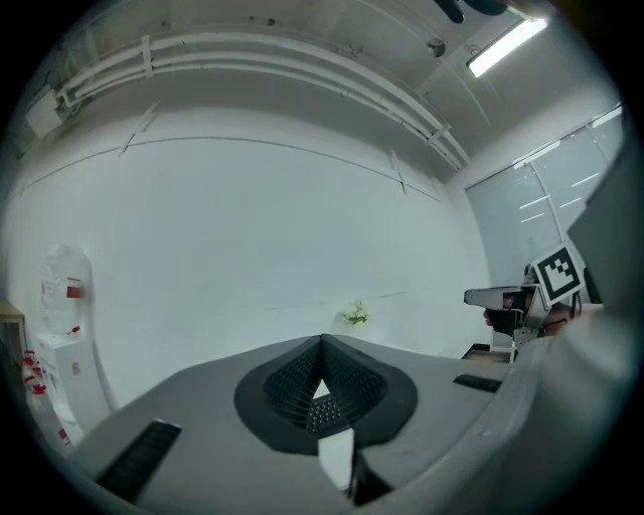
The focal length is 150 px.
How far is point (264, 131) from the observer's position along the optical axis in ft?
3.167

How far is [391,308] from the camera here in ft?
3.313

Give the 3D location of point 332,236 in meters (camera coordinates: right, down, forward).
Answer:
(0.063, -0.134, 0.960)

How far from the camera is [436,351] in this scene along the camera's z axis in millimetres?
1114

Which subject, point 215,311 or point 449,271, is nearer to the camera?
point 215,311

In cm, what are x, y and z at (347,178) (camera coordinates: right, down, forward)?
(20.4, -65.2, 115.5)

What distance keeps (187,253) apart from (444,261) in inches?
88.32

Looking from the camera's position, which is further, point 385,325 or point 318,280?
point 385,325

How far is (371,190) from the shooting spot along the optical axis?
1.232 metres

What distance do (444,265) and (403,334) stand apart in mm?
1020

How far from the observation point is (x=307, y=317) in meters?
0.779

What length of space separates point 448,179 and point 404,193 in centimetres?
165.1

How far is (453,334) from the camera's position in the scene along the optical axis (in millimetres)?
1288

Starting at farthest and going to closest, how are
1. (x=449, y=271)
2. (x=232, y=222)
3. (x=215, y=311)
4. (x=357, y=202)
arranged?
(x=449, y=271), (x=357, y=202), (x=232, y=222), (x=215, y=311)

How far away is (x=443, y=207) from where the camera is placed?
71.76 inches

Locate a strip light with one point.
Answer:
(503, 45)

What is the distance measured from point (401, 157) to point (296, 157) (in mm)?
1629

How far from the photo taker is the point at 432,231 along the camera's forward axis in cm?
148.9
